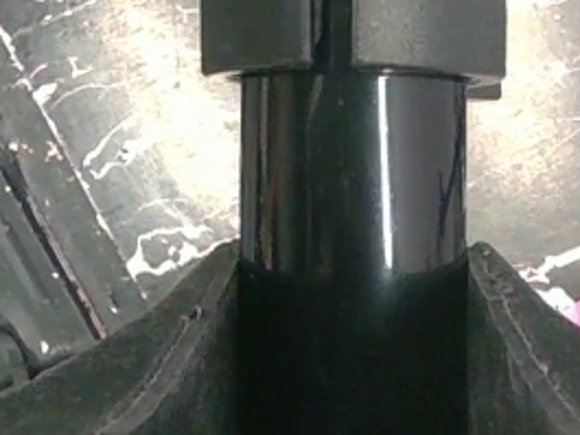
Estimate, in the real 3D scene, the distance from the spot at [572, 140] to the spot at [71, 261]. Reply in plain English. They're about 28 centimeters apart.
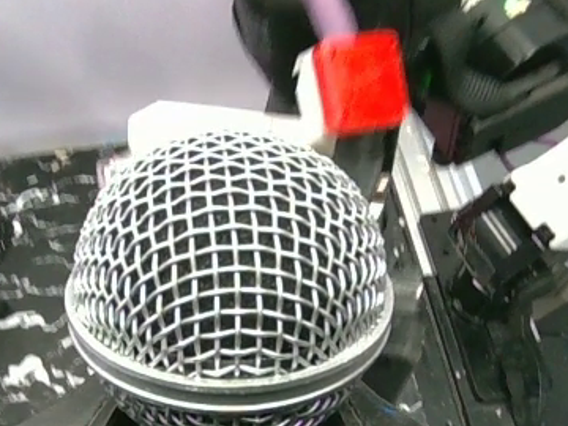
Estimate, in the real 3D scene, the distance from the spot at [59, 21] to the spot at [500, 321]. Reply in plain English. They're about 50 centimeters apart.
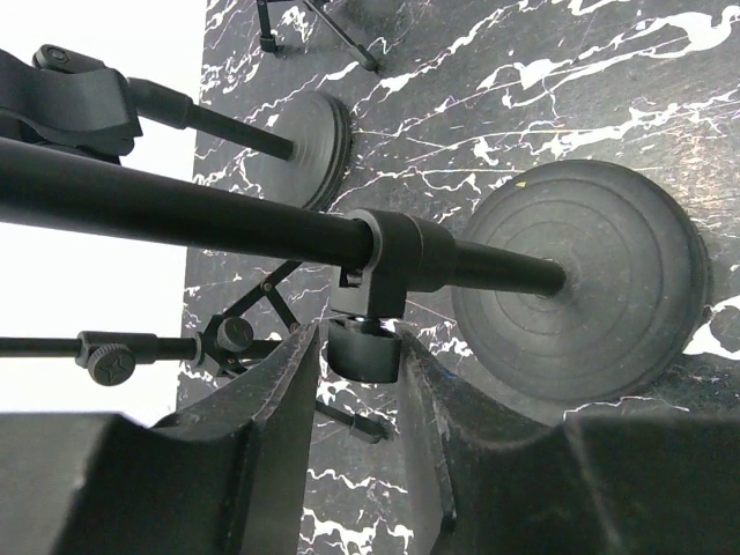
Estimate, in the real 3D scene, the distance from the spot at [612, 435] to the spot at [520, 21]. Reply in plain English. They're about 29 centimeters apart.
